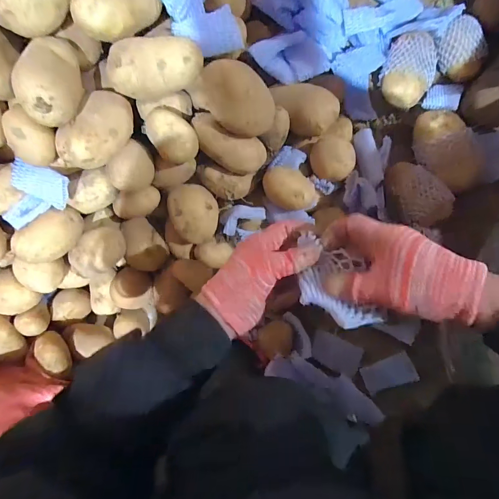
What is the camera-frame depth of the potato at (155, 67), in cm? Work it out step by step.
Edges: (105, 69), (203, 65)
Actual size parallel to the image plane ≈ 14.1 cm
Size in pixels = √((203 - 105)² + (69 - 65)²) = 98 px
Focal length ≈ 340 px
Distance from the camera = focal length × actual size / size in pixels = 340 × 14.1 / 98 = 48.9 cm
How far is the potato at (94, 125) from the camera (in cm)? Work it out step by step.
Edges: (126, 98), (65, 165)
Actual size parallel to the image plane ≈ 13.0 cm
Size in pixels = √((126 - 65)² + (165 - 98)²) = 91 px
Distance from the camera = focal length × actual size / size in pixels = 340 × 13.0 / 91 = 48.6 cm
